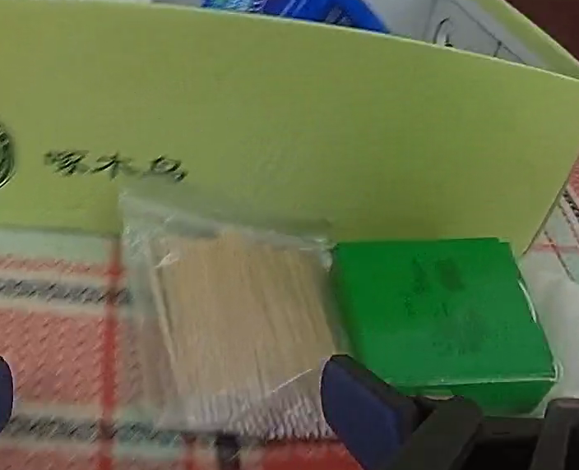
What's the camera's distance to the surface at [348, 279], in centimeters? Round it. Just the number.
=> 19
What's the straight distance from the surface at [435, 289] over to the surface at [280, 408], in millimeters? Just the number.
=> 61
